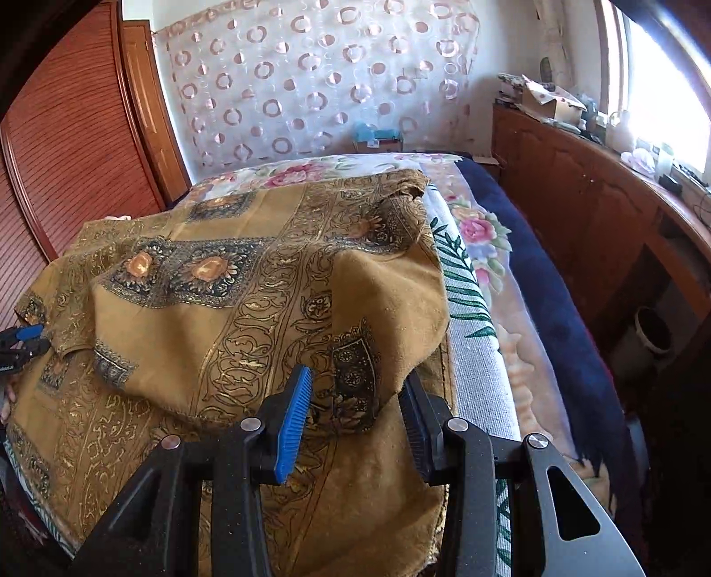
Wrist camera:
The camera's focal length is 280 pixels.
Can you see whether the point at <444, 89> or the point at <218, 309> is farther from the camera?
The point at <444, 89> sits farther back.
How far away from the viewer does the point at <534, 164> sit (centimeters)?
109.2 cm or so.
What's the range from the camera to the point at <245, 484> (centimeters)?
4.9 cm.
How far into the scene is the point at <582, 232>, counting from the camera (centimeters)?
The depth is 80.5 cm.
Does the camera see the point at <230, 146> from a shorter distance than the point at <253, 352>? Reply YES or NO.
NO
